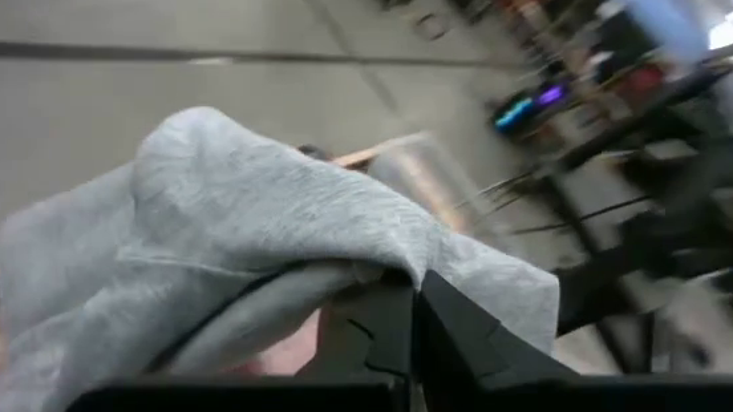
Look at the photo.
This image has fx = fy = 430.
| depth at the cloth at pixel (262,255) | 0.1 metres. |
| depth at pixel (270,114) | 2.1 metres. |
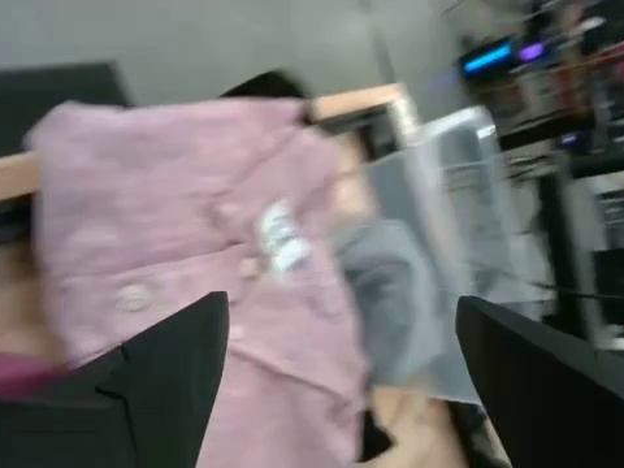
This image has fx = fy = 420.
| depth at pixel (56,141) | 0.2 metres. |
| depth at pixel (284,187) | 0.3 metres. |
